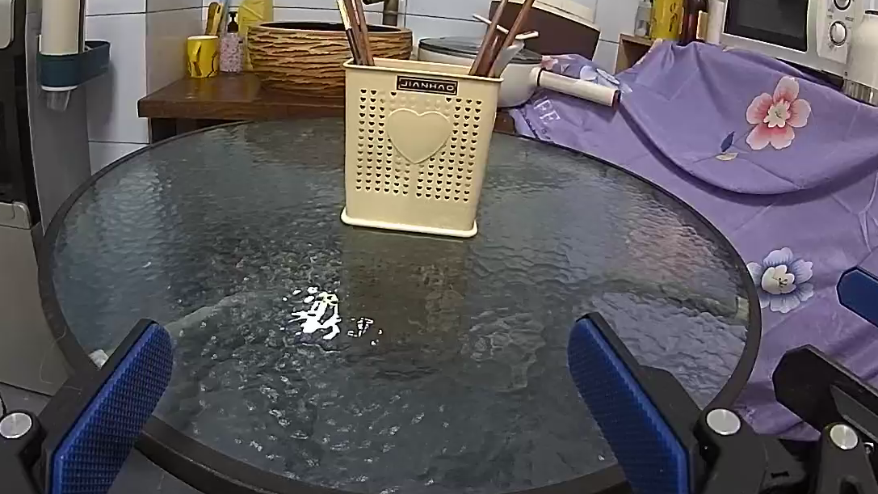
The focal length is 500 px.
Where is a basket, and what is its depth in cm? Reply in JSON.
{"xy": [419, 124], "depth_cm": 44.1}
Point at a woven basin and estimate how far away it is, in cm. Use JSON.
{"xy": [293, 55], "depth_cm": 98.7}
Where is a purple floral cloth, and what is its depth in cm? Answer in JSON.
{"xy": [760, 146], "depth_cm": 73.5}
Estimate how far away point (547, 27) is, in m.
1.141
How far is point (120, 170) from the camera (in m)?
0.580
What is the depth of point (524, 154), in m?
0.769
